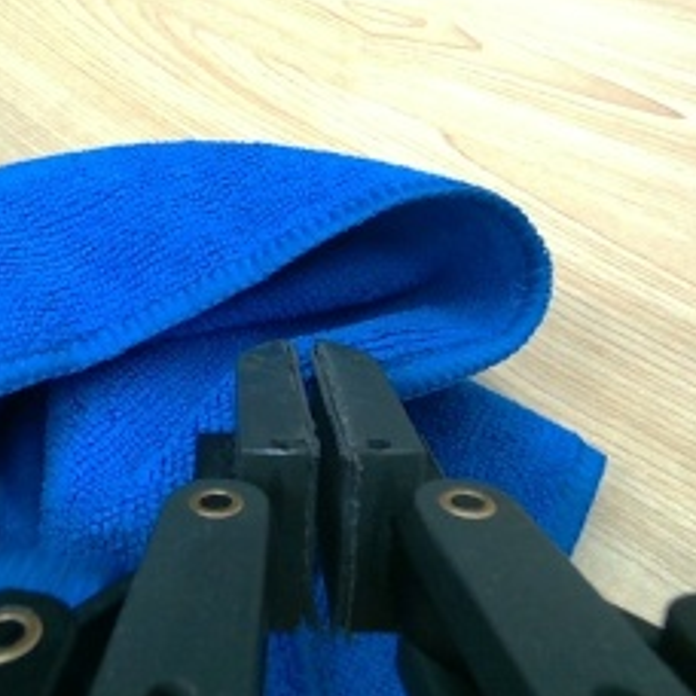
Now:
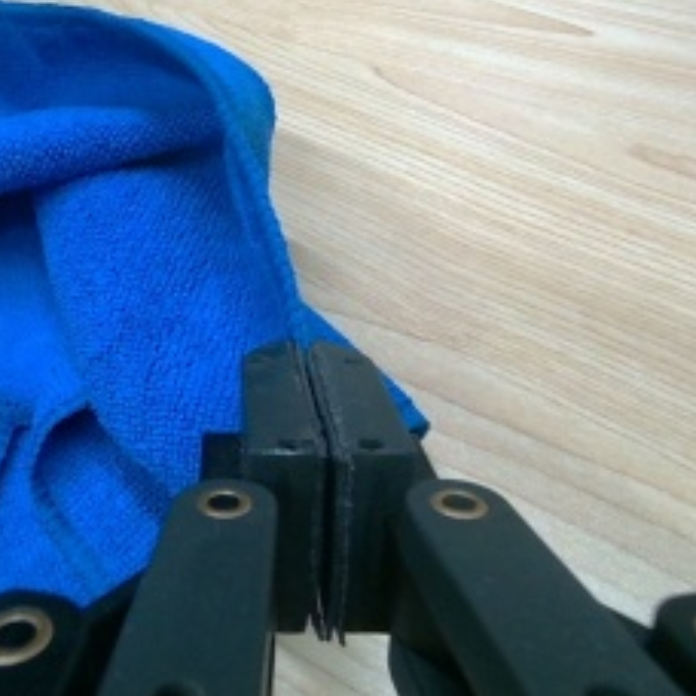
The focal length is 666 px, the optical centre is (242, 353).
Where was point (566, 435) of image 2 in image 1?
hidden
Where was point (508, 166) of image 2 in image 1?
[595, 271]
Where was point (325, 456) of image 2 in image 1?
on the gripper
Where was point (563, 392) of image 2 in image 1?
[663, 562]
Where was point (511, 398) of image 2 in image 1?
[606, 564]
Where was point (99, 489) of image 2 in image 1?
hidden
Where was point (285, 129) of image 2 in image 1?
hidden
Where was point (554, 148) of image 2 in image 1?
[644, 254]
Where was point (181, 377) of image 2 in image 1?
hidden
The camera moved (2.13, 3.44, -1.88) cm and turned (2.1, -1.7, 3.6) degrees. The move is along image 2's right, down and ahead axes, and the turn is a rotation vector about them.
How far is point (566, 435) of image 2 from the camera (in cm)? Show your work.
In image 1: hidden, so can't triangulate
Estimated depth ≈ 14.7 cm
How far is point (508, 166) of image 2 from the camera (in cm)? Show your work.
In image 1: (595, 271)
Lens distortion: small
With the camera's turn undone = (595, 271) rotated by (-2.1, 1.7, -3.6) degrees = (614, 272)
Disparity in x = 614 − 508 = 106 px
Pixels from centre = 614 − 242 = 372 px
Depth = (focal length × move right − pixels from centre × move ahead) / disparity = (666 × 2.13 − 372 × (-1.88)) / 106 = (1418.58 − (-699.36)) / 106 = 2117.94 / 106 = 20.0 cm
